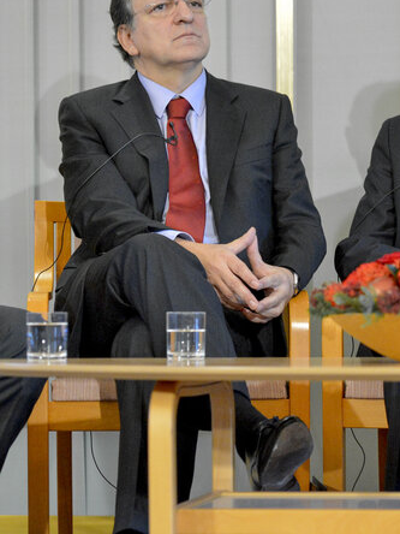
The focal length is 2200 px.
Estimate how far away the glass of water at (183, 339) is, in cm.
386.8
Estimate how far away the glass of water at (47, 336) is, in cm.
387.6
